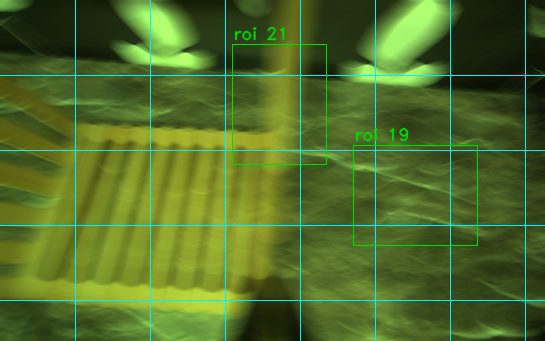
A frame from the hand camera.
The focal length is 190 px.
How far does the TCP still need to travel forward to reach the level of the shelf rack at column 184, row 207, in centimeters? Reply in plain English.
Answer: Along the tool axis, the shelf rack at column 184, row 207 sits beyond the tool tip by 13.7 cm.
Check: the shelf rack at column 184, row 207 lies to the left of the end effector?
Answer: yes
